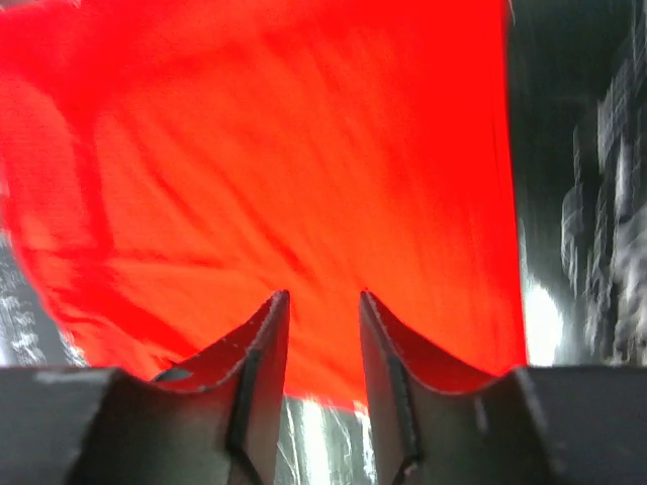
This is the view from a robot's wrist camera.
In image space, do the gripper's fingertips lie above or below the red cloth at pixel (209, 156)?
below
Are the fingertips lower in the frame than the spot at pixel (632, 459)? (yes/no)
no
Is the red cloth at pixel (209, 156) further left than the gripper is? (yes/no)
yes
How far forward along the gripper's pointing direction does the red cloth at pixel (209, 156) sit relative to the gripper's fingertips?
about 17.8 centimeters
